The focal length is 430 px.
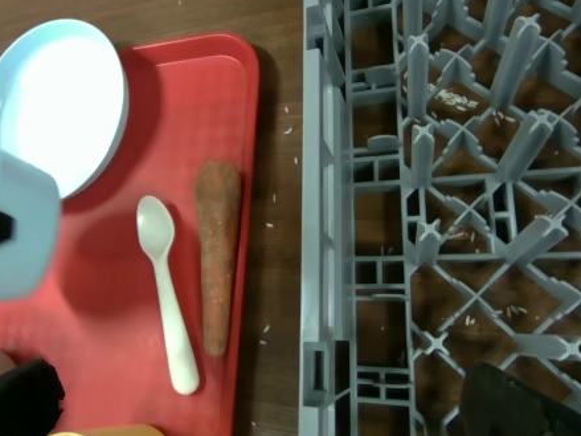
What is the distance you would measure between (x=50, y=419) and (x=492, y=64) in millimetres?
328

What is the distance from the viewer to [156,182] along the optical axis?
14.41 inches

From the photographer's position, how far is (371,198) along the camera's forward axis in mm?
311

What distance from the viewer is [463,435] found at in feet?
0.857

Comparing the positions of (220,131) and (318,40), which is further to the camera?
(220,131)

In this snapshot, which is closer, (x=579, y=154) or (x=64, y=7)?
(x=579, y=154)

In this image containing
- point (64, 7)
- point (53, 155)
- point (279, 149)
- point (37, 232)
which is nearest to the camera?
point (37, 232)

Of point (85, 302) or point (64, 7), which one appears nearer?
point (85, 302)

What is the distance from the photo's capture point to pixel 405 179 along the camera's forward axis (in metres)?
0.296

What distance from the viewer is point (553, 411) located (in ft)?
0.236

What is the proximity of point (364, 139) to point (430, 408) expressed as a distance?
185mm

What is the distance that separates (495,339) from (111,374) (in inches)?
11.05

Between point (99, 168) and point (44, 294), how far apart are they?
0.125m

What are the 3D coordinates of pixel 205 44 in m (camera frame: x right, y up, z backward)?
(-0.075, 0.153, -0.375)

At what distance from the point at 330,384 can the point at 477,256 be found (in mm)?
123

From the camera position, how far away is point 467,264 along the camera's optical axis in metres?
0.281

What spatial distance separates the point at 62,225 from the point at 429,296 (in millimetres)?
319

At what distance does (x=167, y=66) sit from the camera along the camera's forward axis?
15.51 inches

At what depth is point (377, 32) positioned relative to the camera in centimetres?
33.9

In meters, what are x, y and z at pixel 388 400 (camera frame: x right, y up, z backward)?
(0.061, -0.114, -0.271)

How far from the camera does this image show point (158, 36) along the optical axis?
41.0 cm

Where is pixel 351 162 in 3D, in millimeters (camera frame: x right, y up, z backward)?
(42, 39, -307)

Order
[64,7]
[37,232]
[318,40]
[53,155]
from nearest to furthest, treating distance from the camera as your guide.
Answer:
[318,40], [37,232], [53,155], [64,7]
